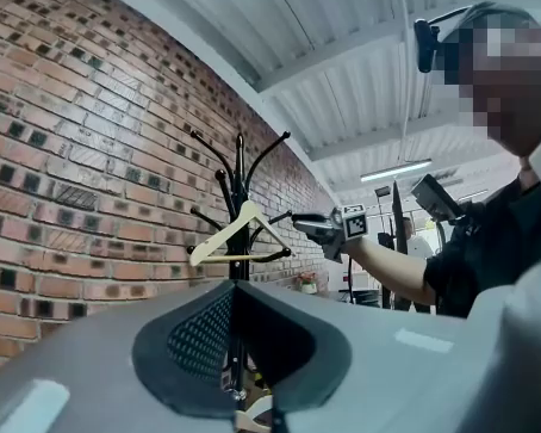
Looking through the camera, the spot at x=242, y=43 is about 1085 millimetres away.
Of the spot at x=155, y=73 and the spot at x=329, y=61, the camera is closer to the spot at x=155, y=73.
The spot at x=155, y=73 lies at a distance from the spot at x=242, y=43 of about 1014 millimetres.
